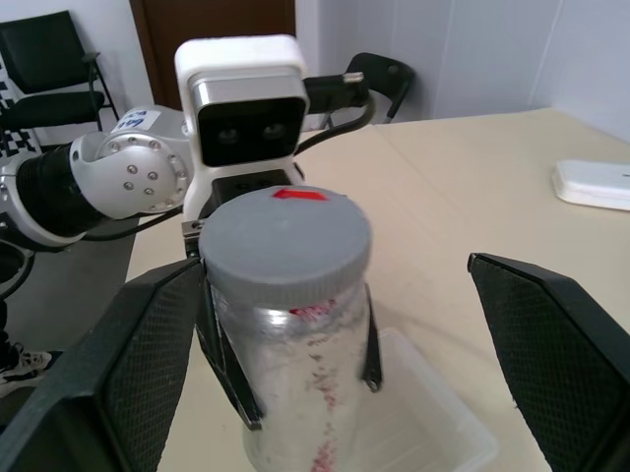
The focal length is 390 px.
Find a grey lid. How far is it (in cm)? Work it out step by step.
Position in the image: (289, 251)
Endpoints: (200, 247), (369, 247)
Size in the image = 369 - 200 = 169 px
Real size ≈ 4.7 cm
Distance = focal length · real size / size in the image = 390 · 4.7 / 169 = 10.8 cm
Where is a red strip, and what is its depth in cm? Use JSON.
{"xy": [283, 194], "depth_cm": 12.7}
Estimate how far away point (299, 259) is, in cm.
9.7
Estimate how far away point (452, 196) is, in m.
0.518
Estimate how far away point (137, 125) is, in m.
0.234
